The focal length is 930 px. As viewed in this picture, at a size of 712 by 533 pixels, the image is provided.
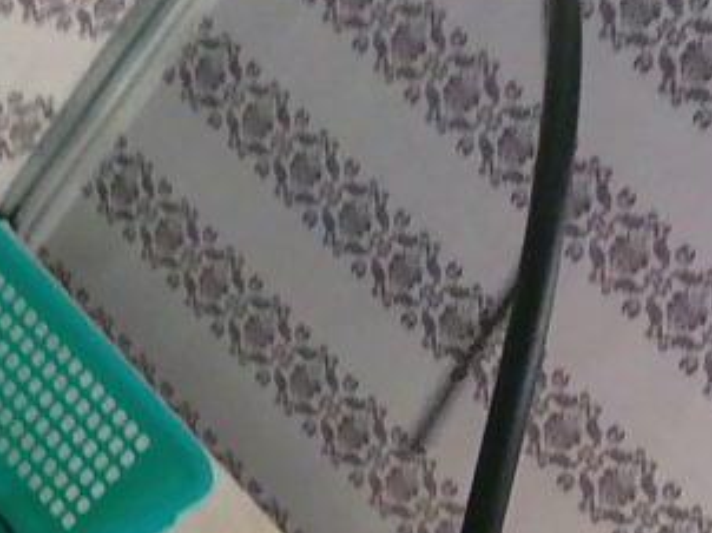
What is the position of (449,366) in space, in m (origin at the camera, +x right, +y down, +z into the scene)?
(0.076, 0.081, 0.742)

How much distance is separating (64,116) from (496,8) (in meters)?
0.385

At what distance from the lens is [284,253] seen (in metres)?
0.795

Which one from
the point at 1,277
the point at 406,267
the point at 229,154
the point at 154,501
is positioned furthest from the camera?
the point at 229,154

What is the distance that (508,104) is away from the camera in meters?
0.706

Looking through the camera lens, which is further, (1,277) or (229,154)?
(229,154)

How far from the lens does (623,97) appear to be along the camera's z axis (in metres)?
0.671

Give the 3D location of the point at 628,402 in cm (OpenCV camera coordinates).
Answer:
(20.7, 10.3, 68.5)

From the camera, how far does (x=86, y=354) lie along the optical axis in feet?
1.902

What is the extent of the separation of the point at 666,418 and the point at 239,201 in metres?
0.394

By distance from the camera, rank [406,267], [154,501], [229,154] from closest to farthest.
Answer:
1. [154,501]
2. [406,267]
3. [229,154]

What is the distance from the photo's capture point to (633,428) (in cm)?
68.4

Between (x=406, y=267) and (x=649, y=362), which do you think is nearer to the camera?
(x=649, y=362)

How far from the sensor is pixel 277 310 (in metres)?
0.801

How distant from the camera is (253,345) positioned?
2.669 ft

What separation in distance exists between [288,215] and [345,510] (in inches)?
10.01

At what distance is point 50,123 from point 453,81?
1.174 ft

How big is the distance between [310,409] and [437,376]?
4.71 inches

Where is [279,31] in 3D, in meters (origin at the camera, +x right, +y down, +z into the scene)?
(-0.061, -0.191, 0.780)

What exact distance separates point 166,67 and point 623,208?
408 millimetres

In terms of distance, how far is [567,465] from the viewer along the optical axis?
2.322 feet

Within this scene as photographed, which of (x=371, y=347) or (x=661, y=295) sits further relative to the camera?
(x=371, y=347)

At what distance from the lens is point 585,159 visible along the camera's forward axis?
0.685m
